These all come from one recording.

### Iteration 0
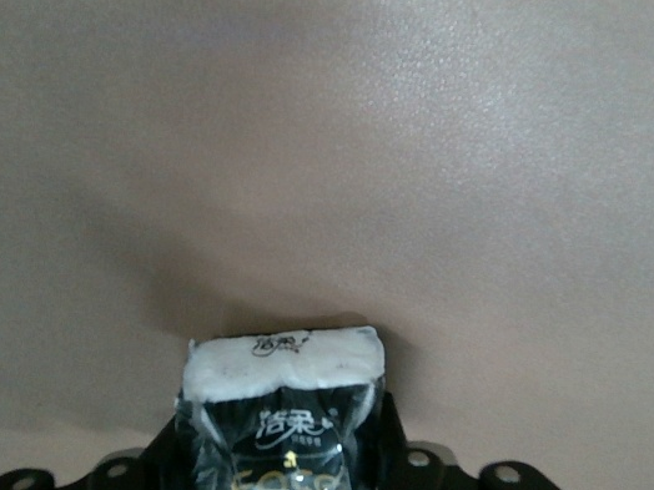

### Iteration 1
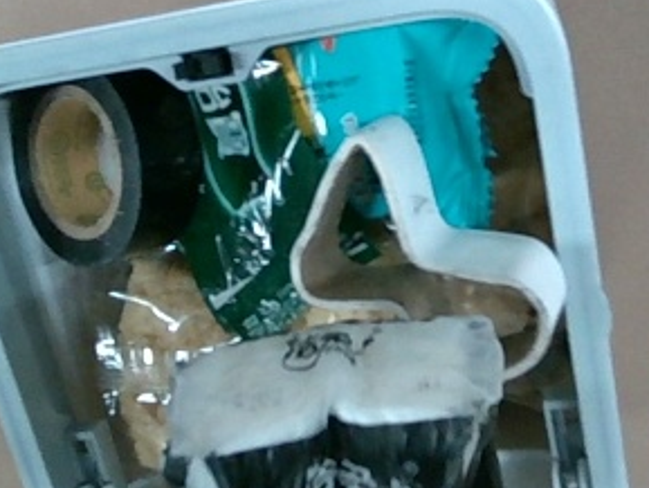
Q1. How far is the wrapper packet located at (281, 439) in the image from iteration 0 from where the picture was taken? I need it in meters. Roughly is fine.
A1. 0.11 meters.

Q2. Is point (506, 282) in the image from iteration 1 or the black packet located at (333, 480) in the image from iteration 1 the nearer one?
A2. The black packet located at (333, 480) in the image from iteration 1.

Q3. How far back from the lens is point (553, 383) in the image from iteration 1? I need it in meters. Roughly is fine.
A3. 0.18 meters.

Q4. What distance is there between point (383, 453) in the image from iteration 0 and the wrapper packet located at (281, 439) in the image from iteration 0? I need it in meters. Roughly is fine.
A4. 0.03 meters.

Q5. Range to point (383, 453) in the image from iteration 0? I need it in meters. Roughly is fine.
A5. 0.12 meters.

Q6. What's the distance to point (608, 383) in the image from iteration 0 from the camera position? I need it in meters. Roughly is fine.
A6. 0.15 meters.

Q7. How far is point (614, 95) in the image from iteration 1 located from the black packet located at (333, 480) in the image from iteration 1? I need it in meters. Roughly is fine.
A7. 0.19 meters.

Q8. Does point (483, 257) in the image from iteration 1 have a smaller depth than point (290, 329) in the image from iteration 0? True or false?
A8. False.

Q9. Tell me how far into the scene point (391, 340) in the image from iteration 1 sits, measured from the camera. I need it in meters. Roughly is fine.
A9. 0.13 meters.

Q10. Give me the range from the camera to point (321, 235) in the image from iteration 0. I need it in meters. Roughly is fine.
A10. 0.13 meters.

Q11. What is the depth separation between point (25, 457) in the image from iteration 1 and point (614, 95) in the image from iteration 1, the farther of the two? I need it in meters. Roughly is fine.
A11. 0.05 meters.

